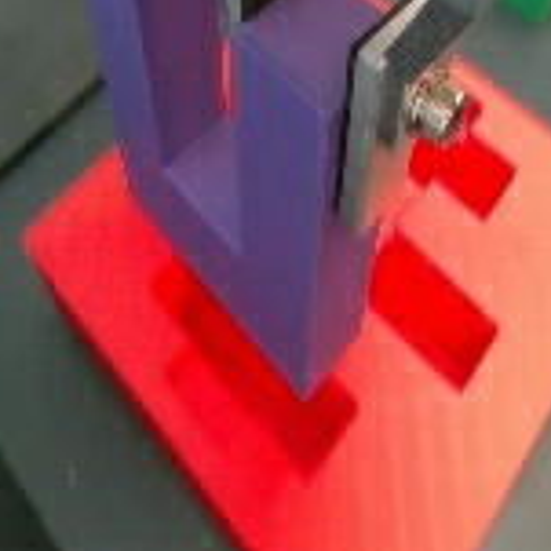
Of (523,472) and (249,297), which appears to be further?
(523,472)

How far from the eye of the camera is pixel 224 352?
1.048ft

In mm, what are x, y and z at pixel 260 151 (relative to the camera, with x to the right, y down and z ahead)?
(-4, -24, 145)

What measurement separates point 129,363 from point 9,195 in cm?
16.6

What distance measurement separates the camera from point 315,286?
157 mm

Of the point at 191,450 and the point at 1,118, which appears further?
the point at 1,118

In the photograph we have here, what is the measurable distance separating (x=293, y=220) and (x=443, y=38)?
5.4cm

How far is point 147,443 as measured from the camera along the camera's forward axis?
11.82 inches

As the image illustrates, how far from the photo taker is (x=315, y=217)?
14.0 cm

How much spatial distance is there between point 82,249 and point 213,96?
0.116 m

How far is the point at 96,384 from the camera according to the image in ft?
1.030

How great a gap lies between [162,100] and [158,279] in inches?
4.18

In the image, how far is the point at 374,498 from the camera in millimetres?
235

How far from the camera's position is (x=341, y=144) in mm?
129

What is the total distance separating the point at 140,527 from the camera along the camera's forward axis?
0.283 m

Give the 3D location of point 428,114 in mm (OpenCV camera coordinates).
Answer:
(30, -24, 112)

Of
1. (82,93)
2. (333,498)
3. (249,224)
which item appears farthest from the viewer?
(82,93)

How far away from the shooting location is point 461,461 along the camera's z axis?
0.240m

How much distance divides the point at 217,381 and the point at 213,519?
0.162ft

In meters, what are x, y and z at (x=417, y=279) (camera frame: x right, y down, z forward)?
(0.073, 0.001, 0.294)

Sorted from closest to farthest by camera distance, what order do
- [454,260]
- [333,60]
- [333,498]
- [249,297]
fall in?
[333,60], [249,297], [333,498], [454,260]

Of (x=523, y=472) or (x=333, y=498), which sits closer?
(x=333, y=498)

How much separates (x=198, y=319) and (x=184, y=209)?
12.7 centimetres
